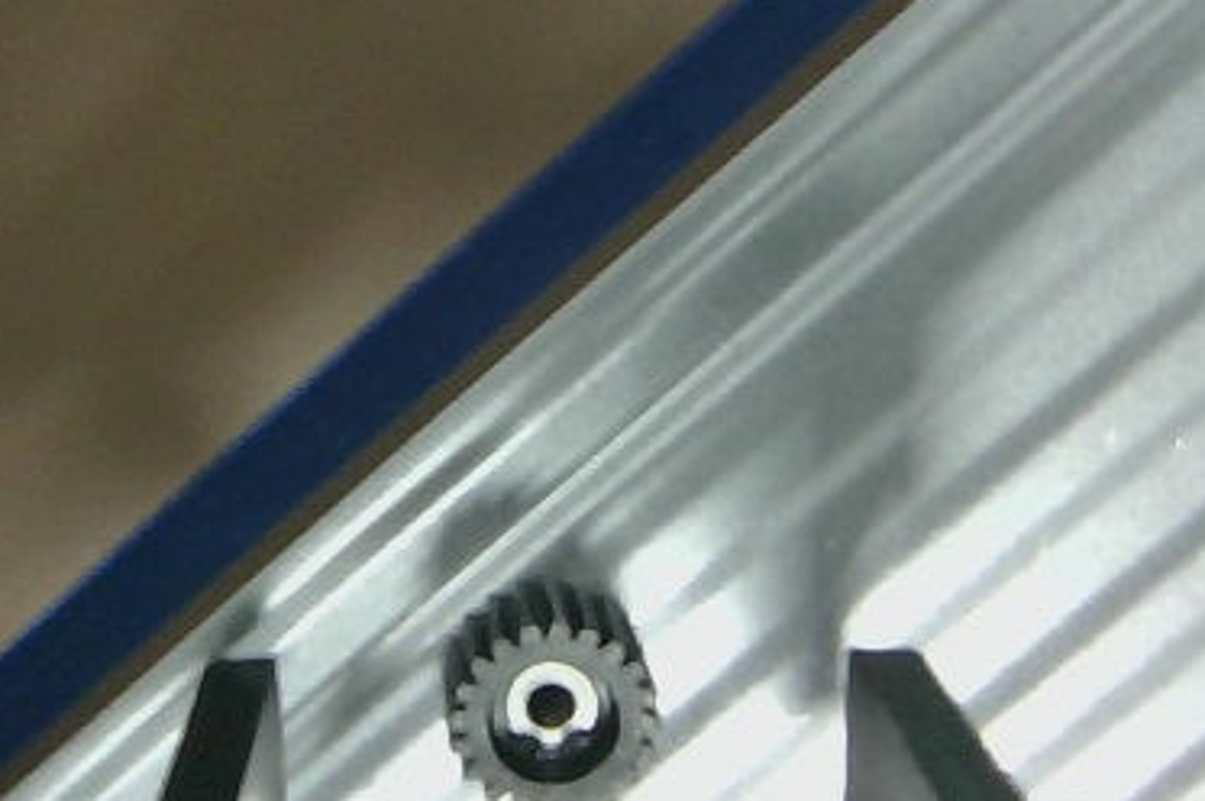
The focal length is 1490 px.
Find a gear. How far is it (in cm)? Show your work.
Location: (547, 683)
Edges: (447, 708), (652, 683)
Span in the image = √((652 - 447)² + (708 - 683)²) = 207 px
Physical span ≈ 2.1 cm
Distance = focal length · physical span / span in the image = 1490 · 2.1 / 207 = 15.1 cm
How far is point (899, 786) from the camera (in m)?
0.123
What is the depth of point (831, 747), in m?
0.133
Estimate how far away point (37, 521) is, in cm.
16.5
